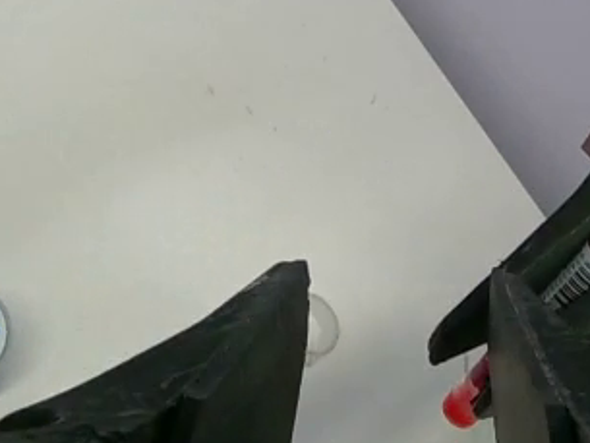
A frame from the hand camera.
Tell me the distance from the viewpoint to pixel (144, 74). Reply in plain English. Maybe 25.7 inches.
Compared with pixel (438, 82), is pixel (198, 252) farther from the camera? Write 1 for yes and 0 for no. 0
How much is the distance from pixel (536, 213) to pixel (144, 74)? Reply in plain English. About 17.4 inches, straight-line.
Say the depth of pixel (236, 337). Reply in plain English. That's 4.1 inches.
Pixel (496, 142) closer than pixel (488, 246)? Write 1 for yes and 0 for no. 0
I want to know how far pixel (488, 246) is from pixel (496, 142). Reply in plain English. 7.0 inches
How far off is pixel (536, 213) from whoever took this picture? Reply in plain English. It's about 32.4 inches away.
